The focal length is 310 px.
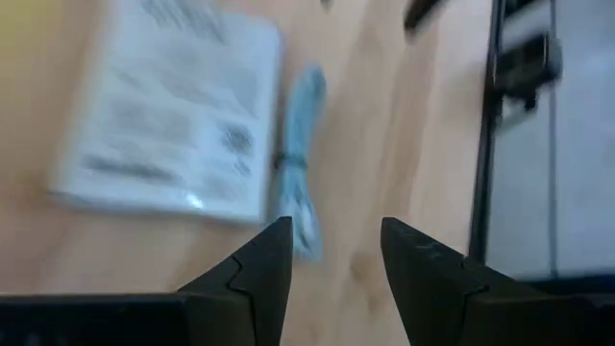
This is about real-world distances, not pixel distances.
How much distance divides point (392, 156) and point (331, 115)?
57 mm

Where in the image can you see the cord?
[299, 144]

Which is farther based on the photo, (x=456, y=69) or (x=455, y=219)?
(x=456, y=69)

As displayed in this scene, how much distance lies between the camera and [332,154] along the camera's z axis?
201 millimetres

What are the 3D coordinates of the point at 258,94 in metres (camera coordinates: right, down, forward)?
(-0.029, -0.045, 0.171)

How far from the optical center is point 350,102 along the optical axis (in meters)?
0.219

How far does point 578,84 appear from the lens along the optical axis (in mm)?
2182

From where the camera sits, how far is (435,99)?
26.6cm

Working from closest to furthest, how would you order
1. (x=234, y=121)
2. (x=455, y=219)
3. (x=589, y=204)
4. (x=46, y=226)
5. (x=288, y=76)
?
(x=46, y=226)
(x=234, y=121)
(x=288, y=76)
(x=455, y=219)
(x=589, y=204)

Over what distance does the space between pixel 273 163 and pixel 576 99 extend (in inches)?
106.72

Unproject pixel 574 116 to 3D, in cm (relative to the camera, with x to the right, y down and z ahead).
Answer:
(173.7, -38.9, 202.6)

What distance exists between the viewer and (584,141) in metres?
1.996

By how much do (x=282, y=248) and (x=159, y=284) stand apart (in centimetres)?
8.7

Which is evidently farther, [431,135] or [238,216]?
[431,135]

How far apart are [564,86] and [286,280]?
2.708 meters

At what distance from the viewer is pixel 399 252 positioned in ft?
0.290

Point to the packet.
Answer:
(173, 106)

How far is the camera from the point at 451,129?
0.267 m

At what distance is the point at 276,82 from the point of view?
0.179m
